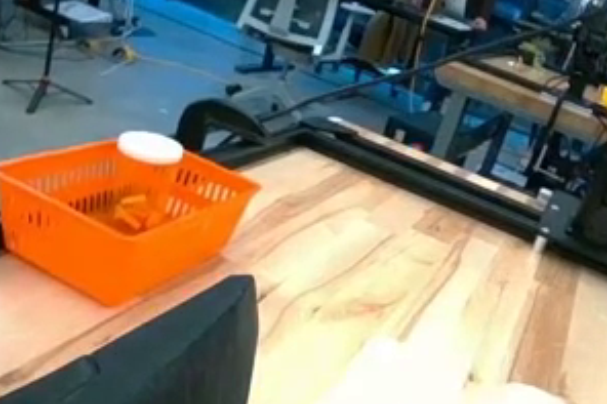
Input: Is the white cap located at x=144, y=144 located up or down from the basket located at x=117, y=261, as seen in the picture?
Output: up
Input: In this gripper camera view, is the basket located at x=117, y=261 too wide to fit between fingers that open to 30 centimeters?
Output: no
